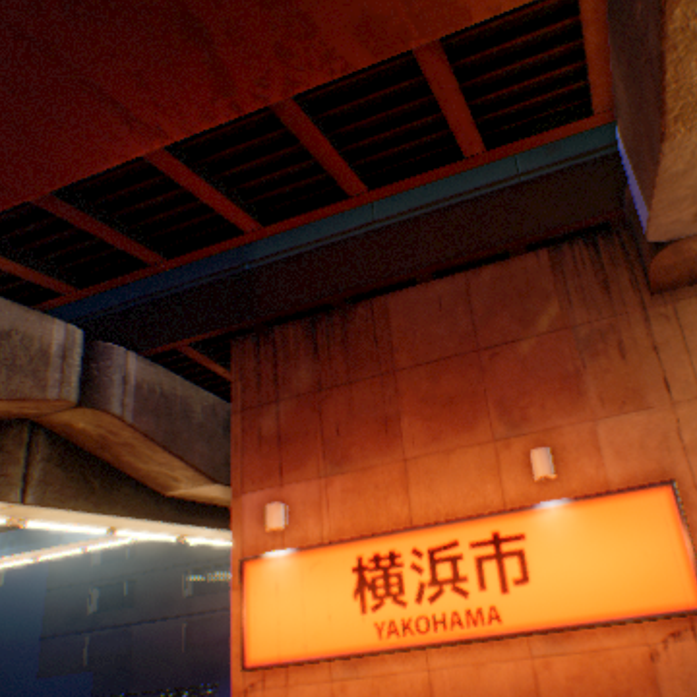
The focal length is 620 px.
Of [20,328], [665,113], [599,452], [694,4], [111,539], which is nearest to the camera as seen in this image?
[694,4]

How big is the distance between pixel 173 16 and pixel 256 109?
1.00 meters

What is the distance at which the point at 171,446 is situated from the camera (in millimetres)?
13316

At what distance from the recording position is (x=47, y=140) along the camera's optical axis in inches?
229

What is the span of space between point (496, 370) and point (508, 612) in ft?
11.7

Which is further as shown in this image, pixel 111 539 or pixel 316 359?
pixel 111 539

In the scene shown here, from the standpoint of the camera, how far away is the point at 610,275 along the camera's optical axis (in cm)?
927

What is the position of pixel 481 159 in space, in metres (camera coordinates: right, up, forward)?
(1.87, 2.60, 8.42)

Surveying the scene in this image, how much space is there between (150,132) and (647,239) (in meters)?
5.97

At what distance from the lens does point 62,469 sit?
12.7 m

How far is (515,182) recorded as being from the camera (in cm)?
1070

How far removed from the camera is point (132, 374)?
1287 centimetres

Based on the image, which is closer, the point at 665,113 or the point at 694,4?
the point at 694,4

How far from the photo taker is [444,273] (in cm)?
1177

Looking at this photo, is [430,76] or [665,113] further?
[430,76]

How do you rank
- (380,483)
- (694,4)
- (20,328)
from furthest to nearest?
(20,328) > (380,483) > (694,4)

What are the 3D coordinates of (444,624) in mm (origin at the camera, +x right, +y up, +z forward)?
(1377, -3863, 8484)

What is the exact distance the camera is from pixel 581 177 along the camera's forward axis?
1016 centimetres

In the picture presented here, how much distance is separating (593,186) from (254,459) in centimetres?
745

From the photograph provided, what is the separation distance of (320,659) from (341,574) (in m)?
1.21

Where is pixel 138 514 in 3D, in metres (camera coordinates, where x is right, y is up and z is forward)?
(-4.40, -3.59, 14.04)

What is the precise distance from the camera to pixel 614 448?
8.39 meters

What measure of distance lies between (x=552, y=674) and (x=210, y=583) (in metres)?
35.8
